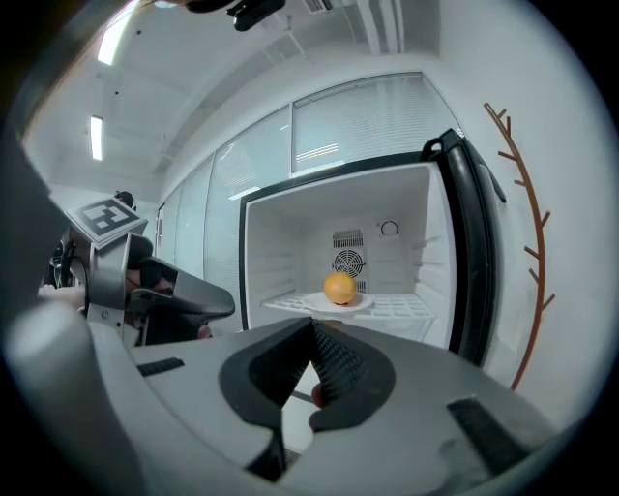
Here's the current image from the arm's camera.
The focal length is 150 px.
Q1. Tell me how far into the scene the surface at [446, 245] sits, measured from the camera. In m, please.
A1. About 0.156m.

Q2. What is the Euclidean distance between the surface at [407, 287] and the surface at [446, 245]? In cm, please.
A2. About 22.1cm.

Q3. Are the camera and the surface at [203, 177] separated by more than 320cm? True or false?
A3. False.

